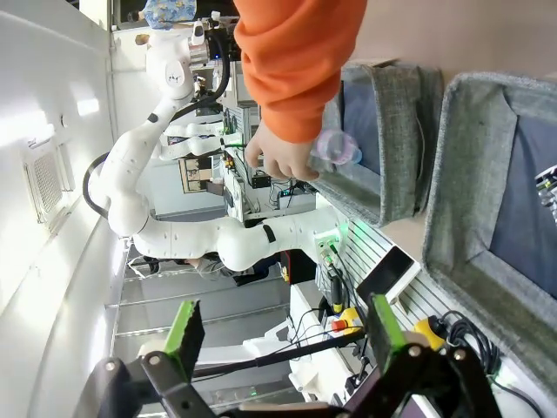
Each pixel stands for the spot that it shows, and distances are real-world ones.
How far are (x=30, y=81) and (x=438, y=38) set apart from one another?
3180 millimetres

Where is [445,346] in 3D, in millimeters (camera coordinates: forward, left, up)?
(536, -341, -269)

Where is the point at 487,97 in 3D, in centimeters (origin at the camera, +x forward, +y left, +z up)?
(25.3, -21.4, 12.0)

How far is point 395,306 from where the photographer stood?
75.5cm

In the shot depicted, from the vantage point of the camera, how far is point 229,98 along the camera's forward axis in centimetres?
218.1

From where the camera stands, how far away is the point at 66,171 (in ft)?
9.01

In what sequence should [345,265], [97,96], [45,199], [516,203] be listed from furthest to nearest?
[97,96] → [45,199] → [345,265] → [516,203]

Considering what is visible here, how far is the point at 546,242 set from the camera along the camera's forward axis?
0.23m

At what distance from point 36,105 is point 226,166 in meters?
1.99

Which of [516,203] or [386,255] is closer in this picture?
[516,203]

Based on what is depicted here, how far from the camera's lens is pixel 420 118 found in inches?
14.28

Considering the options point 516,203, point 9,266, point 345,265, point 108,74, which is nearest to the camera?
point 516,203

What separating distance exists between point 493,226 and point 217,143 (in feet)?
7.18

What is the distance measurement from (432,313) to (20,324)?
245.9 cm

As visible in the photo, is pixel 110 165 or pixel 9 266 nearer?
pixel 110 165

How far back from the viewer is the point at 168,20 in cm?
319.7

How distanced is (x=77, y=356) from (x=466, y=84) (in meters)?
3.26

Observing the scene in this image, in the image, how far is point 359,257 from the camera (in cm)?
90.7

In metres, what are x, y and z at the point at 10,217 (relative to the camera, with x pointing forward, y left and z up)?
(1.727, 2.008, -0.022)

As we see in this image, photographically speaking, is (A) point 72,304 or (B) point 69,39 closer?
(A) point 72,304

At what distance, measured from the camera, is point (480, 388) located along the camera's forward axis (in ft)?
0.23

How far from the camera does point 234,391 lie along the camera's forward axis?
3.10m

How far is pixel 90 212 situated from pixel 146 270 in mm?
1709
